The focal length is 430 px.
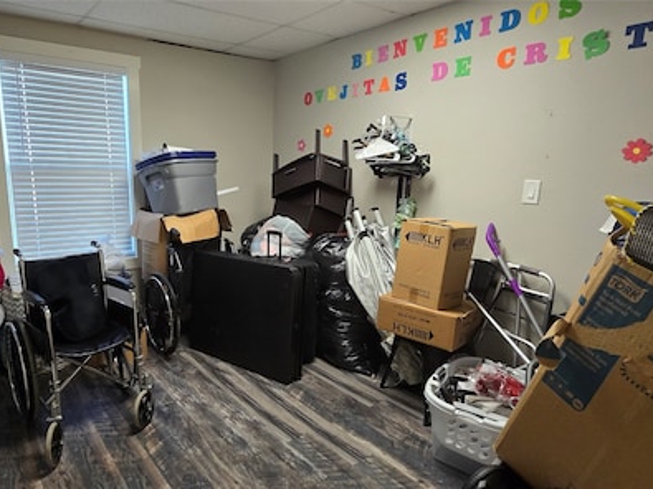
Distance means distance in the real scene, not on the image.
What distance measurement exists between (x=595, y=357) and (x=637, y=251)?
0.68 feet

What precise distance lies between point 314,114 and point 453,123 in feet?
3.66

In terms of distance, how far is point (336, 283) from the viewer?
2.65 m

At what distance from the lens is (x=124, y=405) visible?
211 cm

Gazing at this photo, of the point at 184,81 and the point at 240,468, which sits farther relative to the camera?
the point at 184,81

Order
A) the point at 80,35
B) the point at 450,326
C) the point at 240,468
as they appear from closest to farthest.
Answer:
the point at 240,468 → the point at 450,326 → the point at 80,35

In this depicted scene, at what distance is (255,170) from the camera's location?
11.9 ft

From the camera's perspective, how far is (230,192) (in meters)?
3.38

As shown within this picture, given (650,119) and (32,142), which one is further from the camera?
(32,142)

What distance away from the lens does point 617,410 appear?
0.90m

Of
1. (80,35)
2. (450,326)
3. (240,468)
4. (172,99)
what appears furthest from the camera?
(172,99)

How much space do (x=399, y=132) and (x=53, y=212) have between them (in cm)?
231

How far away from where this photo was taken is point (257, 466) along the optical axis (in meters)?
1.80

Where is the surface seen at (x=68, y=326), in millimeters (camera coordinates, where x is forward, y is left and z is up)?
(1899, 1252, -399)

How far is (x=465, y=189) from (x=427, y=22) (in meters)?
0.99

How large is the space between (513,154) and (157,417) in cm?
226

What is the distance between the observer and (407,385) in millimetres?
2578

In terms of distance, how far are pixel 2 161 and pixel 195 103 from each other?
141 cm

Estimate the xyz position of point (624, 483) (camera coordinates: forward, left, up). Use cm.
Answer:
(91, -53, -44)

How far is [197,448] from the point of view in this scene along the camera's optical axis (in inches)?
73.2

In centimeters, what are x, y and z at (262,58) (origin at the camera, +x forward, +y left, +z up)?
(349, 55, 153)

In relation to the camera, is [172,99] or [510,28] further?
[172,99]

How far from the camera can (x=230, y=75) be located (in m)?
3.34
